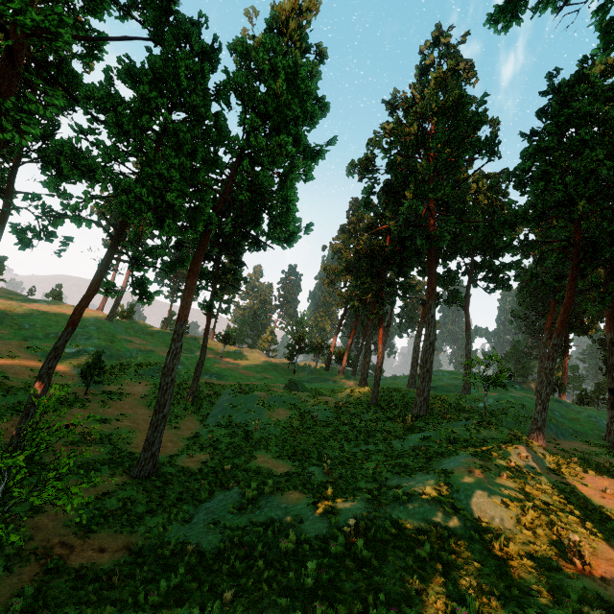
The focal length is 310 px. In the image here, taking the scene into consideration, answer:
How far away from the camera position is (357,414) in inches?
1056

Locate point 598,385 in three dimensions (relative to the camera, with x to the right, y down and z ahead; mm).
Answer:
(60670, 16292, 63969)

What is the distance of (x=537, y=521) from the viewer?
9641 mm

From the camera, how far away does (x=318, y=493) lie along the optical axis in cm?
1273

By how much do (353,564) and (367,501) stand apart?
3.05 m

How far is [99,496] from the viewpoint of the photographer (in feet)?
41.5

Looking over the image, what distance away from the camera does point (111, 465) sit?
15.2 meters

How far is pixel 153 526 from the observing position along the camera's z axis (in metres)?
11.3

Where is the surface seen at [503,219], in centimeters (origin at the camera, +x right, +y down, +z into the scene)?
(1680, -751, 2628)

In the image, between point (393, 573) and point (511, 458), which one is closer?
point (393, 573)

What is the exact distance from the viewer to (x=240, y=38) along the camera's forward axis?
51.9 ft

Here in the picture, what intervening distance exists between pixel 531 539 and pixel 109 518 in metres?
14.2

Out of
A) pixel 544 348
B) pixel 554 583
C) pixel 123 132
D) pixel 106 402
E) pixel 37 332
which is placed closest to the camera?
pixel 554 583

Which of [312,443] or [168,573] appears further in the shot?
[312,443]

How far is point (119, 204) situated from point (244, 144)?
7.64 metres

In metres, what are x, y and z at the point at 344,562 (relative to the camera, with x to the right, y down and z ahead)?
(1.02, 6.90, 8.28)

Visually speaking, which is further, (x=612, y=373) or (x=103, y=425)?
(x=612, y=373)

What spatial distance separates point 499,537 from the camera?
909 centimetres

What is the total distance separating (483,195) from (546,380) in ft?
90.7

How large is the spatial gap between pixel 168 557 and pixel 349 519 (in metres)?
5.90

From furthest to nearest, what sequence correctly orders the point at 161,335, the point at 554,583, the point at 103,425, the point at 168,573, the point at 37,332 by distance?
1. the point at 161,335
2. the point at 37,332
3. the point at 103,425
4. the point at 168,573
5. the point at 554,583

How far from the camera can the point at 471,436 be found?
19266 millimetres

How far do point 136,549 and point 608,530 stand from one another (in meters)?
15.6
